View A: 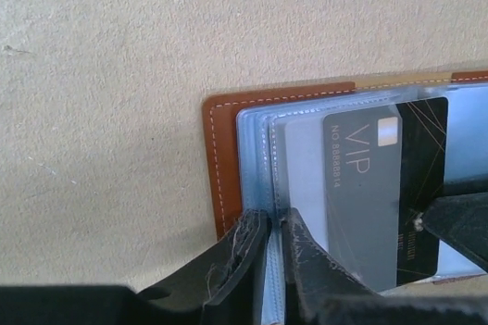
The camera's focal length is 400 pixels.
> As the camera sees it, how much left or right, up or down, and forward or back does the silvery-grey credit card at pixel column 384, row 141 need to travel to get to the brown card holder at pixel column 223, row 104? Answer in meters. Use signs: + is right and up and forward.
[-0.060, 0.012, -0.013]
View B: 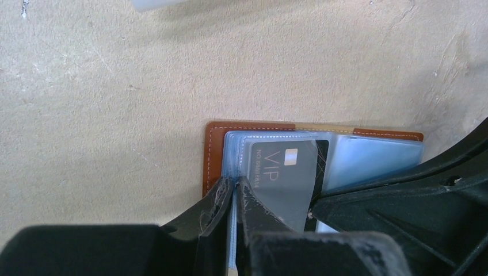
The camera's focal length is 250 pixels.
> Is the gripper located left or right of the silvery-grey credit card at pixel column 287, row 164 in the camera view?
left
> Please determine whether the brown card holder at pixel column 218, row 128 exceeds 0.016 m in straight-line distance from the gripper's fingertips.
yes
